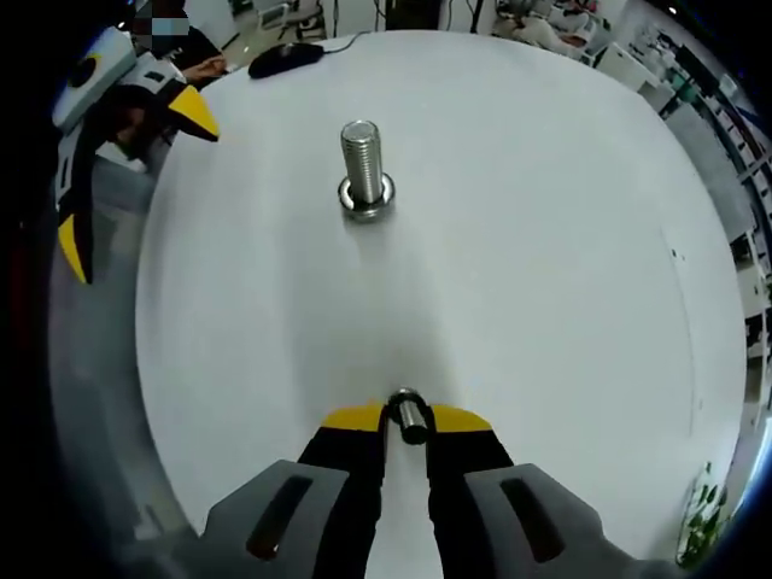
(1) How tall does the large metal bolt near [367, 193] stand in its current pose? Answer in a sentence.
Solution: As it sits, the large metal bolt near [367, 193] is 6.6cm tall.
